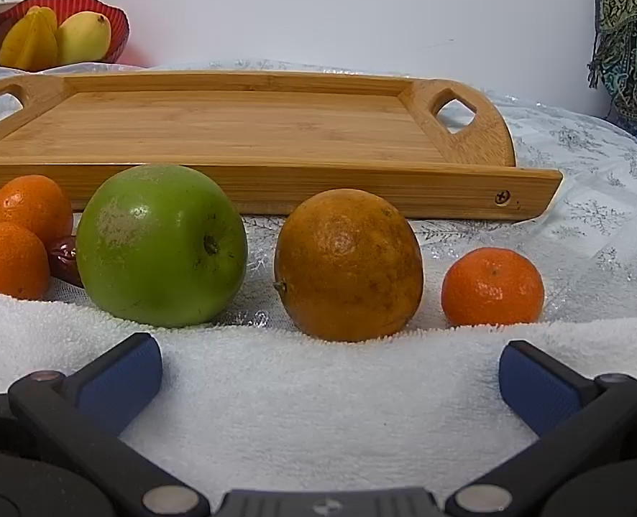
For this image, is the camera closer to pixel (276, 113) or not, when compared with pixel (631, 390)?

no

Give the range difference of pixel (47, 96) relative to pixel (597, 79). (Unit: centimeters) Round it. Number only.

-28

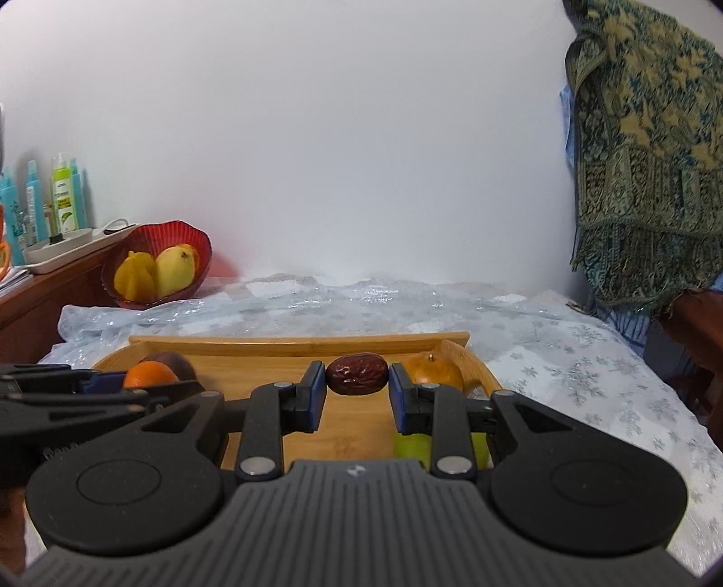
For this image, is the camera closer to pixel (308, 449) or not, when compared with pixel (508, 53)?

yes

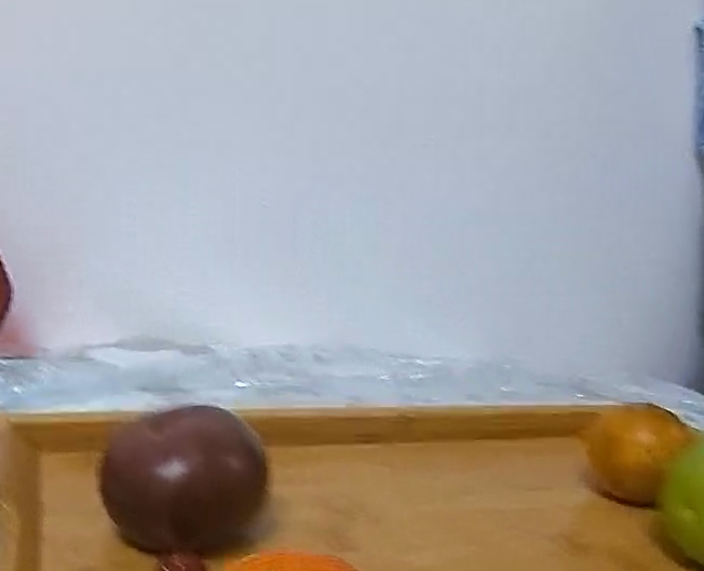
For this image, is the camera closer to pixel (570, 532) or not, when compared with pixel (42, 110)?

yes

